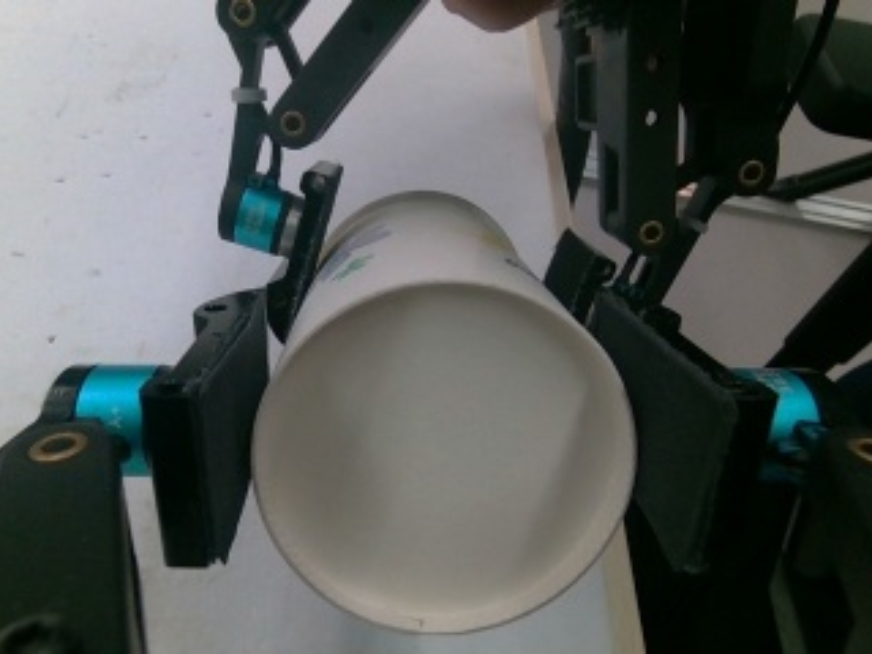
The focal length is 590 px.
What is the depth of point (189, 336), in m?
0.223
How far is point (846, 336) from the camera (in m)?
0.433
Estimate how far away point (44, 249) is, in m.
0.238
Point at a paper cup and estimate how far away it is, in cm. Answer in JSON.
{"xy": [448, 450], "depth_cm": 8.4}
